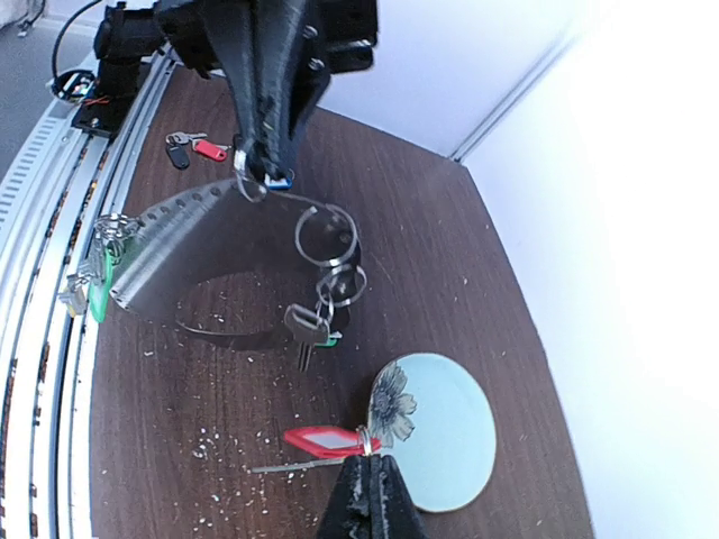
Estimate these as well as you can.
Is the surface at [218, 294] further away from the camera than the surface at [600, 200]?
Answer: nope
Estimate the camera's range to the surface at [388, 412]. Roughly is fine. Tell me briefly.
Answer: Close to 401 millimeters.
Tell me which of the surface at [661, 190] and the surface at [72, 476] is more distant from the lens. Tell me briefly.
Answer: The surface at [661, 190], by depth.
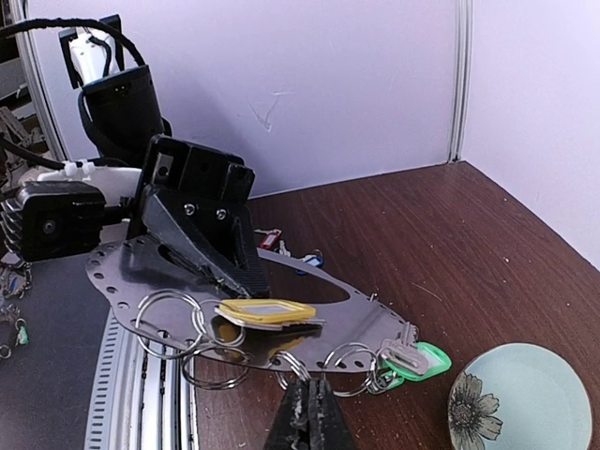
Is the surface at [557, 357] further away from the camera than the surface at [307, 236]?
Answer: nope
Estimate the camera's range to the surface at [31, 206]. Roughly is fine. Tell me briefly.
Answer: Close to 105 millimeters.
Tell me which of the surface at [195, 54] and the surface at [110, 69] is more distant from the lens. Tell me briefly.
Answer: The surface at [195, 54], by depth.
